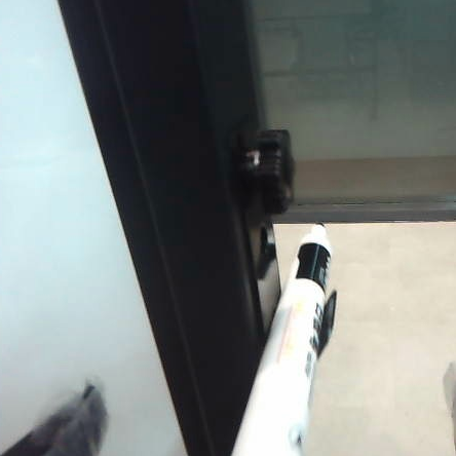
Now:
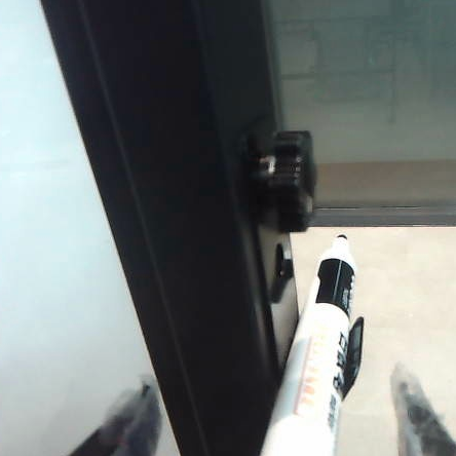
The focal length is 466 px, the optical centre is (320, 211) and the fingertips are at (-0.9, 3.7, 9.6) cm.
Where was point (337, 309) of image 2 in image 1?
[314, 284]
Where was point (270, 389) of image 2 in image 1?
[256, 349]
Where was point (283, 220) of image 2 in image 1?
[266, 204]
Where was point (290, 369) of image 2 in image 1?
[274, 332]
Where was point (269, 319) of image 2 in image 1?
[256, 294]
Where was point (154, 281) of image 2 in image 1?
[159, 258]
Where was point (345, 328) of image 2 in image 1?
[321, 299]
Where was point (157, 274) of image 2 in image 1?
[162, 251]
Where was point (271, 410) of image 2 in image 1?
[258, 367]
